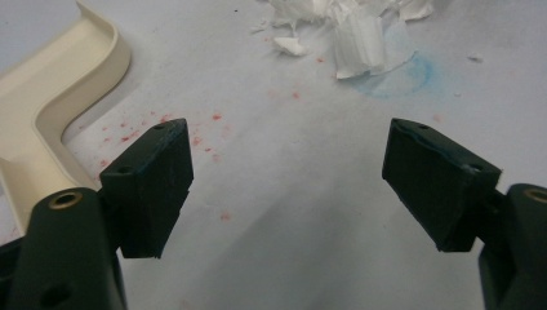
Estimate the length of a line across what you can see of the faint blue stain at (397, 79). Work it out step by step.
Real size ≈ 4.1 cm
Edge pixels: (363, 93), (433, 66)
Size in the image = sqrt((433 - 363)^2 + (93 - 66)^2) = 75 px
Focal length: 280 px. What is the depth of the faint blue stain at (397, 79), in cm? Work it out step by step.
Distance from the camera = focal length * real size / size in the image = 280 * 4.1 / 75 = 15.3 cm
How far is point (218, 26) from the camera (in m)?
0.200
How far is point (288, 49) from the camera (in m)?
0.171
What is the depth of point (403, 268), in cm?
10.5
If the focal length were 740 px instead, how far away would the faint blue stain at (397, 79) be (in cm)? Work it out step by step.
Distance from the camera = focal length * real size / size in the image = 740 * 4.1 / 75 = 40.5 cm
